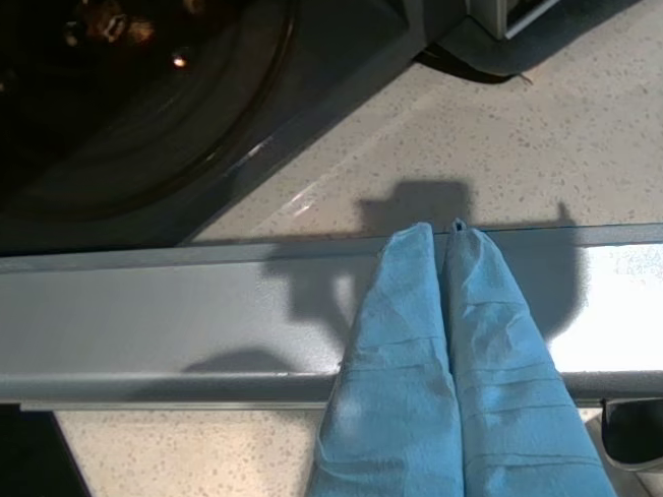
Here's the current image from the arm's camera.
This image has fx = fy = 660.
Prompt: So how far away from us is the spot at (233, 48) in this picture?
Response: approximately 17.6 in

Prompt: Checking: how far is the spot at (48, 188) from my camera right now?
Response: approximately 18.1 in

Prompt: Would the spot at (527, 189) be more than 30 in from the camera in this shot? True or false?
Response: false

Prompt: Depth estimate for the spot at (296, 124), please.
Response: approximately 16.8 in

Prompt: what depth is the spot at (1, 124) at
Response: approximately 18.8 in

